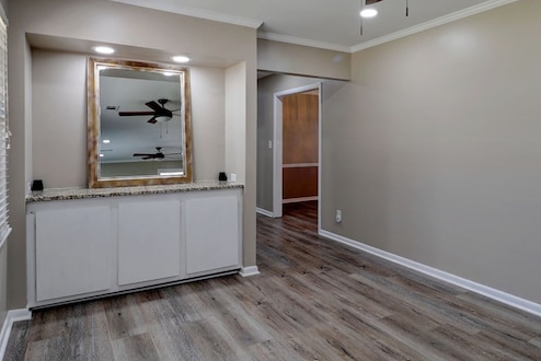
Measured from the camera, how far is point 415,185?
12.4 feet

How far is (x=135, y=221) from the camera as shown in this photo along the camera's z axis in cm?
314

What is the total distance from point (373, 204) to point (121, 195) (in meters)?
2.69

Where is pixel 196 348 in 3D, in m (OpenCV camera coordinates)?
(-0.47, 1.06, 2.42)

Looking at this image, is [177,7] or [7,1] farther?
[177,7]

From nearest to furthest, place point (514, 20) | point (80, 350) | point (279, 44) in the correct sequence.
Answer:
1. point (80, 350)
2. point (514, 20)
3. point (279, 44)

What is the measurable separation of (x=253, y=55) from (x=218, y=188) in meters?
1.30

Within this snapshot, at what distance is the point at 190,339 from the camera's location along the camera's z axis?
252 cm

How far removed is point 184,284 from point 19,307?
1.24 m

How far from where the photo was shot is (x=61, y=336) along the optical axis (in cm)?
253

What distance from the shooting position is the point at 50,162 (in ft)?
10.2

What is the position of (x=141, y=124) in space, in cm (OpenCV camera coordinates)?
(-122, -54, 350)

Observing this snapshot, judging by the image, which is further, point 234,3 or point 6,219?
point 234,3

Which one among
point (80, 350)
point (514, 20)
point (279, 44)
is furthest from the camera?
point (279, 44)

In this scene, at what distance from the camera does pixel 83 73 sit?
125 inches

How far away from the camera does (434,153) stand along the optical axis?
357cm

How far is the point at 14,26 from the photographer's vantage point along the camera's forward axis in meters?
2.54

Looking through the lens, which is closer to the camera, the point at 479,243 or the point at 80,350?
the point at 80,350

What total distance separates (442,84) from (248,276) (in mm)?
2583

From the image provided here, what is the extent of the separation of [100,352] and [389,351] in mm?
1788

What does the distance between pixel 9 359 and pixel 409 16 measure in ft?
12.9

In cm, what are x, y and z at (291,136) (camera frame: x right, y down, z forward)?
(43, -90, 742)

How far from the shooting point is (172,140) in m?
3.62
